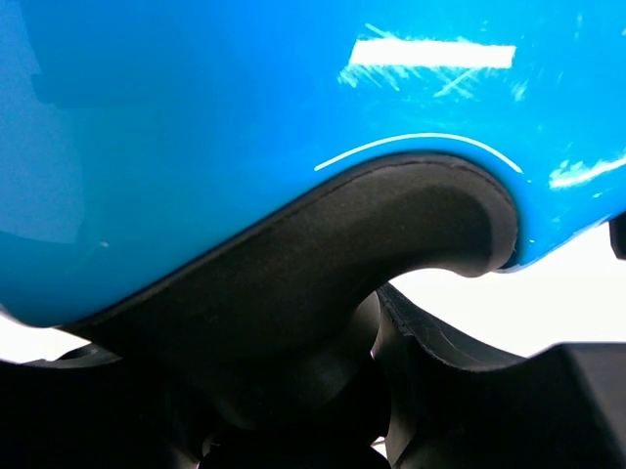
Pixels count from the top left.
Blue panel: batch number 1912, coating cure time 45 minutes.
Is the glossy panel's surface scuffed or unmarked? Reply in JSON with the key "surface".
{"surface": "scuffed"}

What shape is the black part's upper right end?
It is rounded, curving over in a smooth arc.

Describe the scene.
A glossy blue curved surface fills the top of the view, with bright reflections and fine scratches on it. A matte black curved part is set against its lower edge. Dark gripper parts show along the bottom, against a very bright white background.

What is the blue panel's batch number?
Batch number 1912.

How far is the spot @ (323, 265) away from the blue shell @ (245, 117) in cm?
2.6

